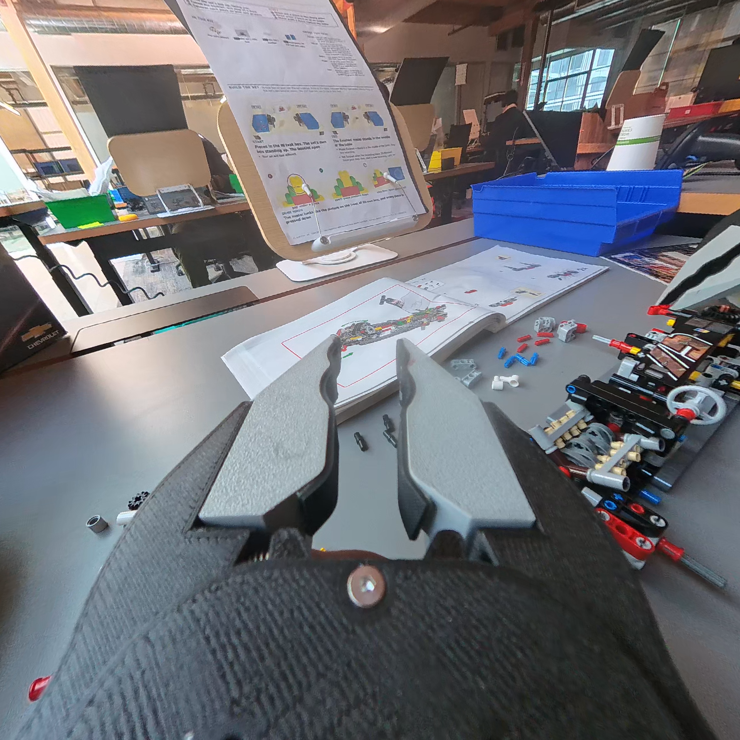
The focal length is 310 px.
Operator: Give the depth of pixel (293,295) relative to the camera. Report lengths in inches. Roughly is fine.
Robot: 20 inches
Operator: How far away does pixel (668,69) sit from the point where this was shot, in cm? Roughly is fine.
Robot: 461 centimeters
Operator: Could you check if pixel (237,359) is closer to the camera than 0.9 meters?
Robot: yes
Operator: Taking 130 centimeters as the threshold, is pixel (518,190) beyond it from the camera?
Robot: no
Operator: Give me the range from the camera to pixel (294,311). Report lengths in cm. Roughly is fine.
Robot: 45 centimeters
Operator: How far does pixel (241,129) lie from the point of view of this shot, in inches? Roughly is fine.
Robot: 17 inches
